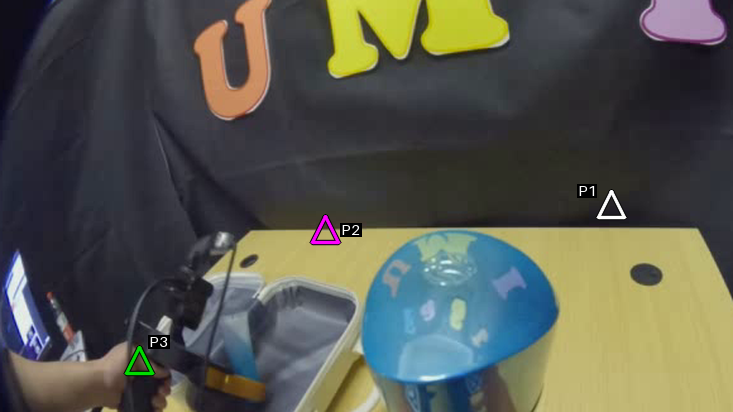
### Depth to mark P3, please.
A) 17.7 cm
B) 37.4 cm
B

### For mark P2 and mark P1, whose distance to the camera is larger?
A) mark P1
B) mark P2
B

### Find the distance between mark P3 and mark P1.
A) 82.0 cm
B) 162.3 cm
A

